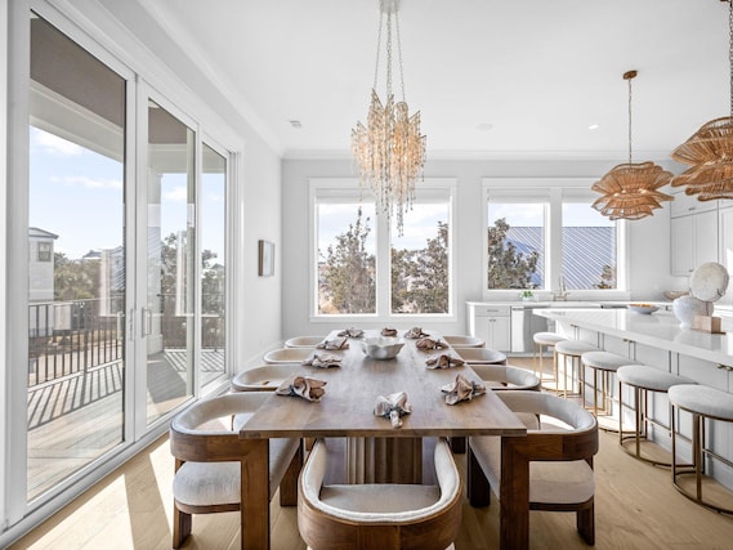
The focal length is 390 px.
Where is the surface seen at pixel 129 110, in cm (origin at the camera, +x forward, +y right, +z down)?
(260, -155, -108)

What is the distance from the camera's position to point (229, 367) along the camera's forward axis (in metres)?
4.19

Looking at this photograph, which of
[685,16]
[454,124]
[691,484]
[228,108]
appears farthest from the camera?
[454,124]

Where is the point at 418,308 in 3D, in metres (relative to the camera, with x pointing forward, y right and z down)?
(5.98, 0.81, 0.52)

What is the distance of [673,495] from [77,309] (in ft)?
11.4

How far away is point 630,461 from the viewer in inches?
96.7

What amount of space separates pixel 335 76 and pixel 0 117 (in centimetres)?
258

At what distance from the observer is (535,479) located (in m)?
1.50

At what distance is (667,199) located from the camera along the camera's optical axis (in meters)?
3.19

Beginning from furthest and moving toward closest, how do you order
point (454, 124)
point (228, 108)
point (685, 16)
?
point (454, 124)
point (228, 108)
point (685, 16)

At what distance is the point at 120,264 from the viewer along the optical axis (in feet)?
8.33

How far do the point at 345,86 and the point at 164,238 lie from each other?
2.23 metres

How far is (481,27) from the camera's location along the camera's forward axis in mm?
2859

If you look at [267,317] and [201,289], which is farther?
[267,317]

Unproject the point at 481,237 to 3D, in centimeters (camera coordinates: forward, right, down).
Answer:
(583, 176, -57)

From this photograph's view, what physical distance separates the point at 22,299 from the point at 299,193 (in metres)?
4.34

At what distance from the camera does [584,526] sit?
1.73 meters

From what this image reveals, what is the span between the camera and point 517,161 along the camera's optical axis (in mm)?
5857

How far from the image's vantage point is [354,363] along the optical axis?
2.28 m

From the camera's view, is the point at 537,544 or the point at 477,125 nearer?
the point at 537,544

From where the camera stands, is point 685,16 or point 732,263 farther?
point 732,263

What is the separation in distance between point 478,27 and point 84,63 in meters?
2.61

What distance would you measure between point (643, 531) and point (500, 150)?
16.3 feet
